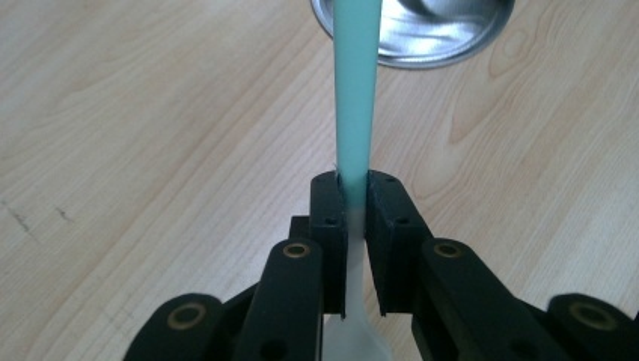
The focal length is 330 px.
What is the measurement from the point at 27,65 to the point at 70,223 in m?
0.129

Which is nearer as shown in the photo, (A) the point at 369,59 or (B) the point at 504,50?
(A) the point at 369,59

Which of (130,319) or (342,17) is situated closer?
(342,17)

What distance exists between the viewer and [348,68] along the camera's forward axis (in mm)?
79

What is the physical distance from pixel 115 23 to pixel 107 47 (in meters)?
0.021

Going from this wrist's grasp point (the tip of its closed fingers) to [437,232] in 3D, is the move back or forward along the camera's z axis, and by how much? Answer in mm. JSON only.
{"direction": "forward", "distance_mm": 76}

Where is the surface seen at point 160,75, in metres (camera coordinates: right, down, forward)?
(-0.113, -0.074, 0.230)

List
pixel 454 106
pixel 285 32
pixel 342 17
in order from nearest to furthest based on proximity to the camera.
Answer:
pixel 342 17 < pixel 454 106 < pixel 285 32

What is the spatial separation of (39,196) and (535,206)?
0.309 m

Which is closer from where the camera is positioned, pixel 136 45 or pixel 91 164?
pixel 91 164

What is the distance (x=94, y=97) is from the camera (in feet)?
0.749

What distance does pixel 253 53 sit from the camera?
0.758 feet

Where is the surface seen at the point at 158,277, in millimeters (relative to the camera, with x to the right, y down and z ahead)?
(-95, 57, 193)

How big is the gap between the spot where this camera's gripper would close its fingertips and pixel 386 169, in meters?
0.095

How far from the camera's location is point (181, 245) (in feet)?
0.646

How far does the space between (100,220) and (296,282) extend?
19.5 cm

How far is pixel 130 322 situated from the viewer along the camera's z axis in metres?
0.187

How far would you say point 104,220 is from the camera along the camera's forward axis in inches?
8.04

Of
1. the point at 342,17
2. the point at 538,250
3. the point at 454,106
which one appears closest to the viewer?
the point at 342,17

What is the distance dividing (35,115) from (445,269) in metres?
0.284

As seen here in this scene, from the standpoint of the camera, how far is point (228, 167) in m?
0.209

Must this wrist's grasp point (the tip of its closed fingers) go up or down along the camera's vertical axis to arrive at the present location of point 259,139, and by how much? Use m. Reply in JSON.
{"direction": "up", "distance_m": 0.035}

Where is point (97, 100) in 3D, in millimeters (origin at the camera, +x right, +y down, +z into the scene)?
(-156, -57, 228)

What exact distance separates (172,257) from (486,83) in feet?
0.745

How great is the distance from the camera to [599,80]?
210mm

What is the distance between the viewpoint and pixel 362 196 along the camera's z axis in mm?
106

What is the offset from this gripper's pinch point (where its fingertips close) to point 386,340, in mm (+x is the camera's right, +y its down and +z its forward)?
(26, 79, 61)
